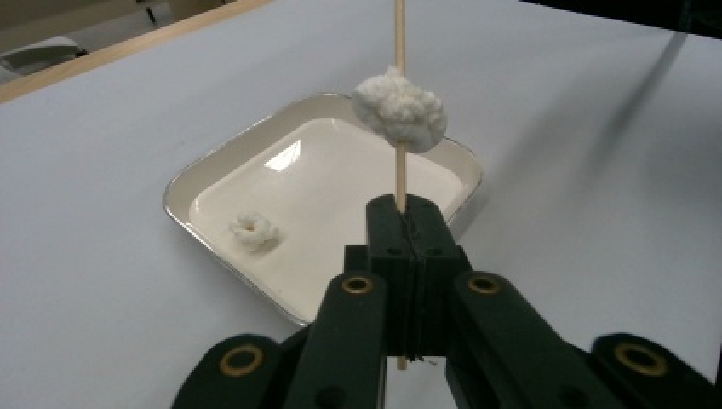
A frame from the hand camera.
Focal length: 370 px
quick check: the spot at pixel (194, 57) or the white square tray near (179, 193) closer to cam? The white square tray near (179, 193), it seems.
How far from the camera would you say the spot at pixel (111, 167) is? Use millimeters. About 256 millimeters.
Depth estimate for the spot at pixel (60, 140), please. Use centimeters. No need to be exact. The depth is 28 centimeters.
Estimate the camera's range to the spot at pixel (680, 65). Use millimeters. 340 millimeters from the camera.
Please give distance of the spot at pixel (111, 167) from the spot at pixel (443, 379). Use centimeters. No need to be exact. I get 25 centimeters.
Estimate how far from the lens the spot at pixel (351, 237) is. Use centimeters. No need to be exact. The depth is 21 centimeters.
